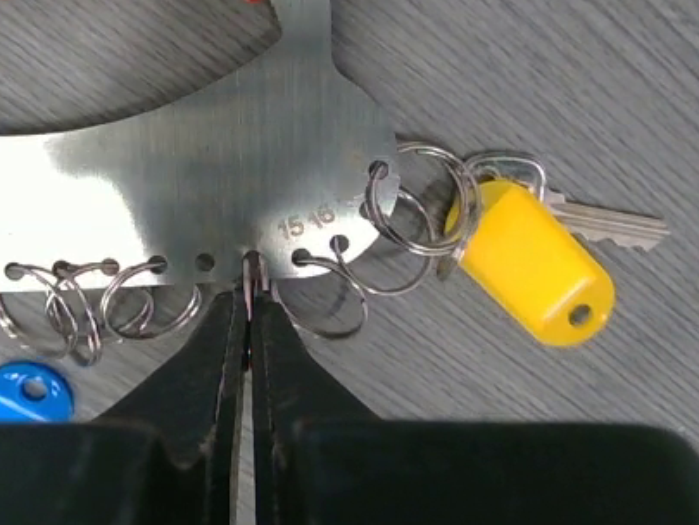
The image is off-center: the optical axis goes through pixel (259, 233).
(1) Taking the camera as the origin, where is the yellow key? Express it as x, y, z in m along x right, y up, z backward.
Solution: (0.058, -0.005, -0.148)
